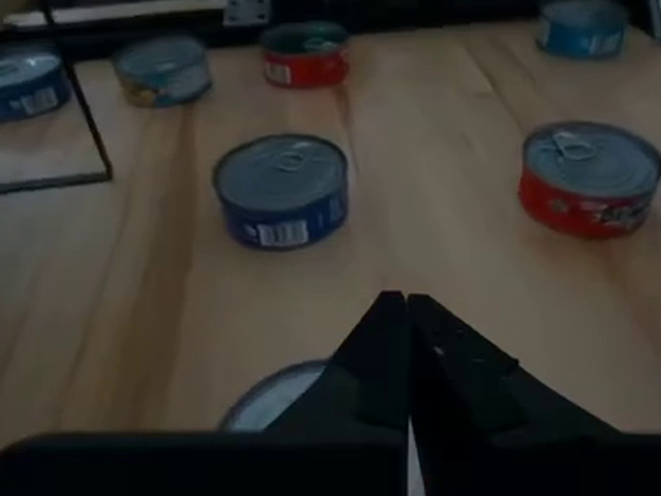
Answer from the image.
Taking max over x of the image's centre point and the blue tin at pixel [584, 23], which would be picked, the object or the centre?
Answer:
The object.
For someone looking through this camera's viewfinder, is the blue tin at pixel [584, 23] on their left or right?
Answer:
Right.
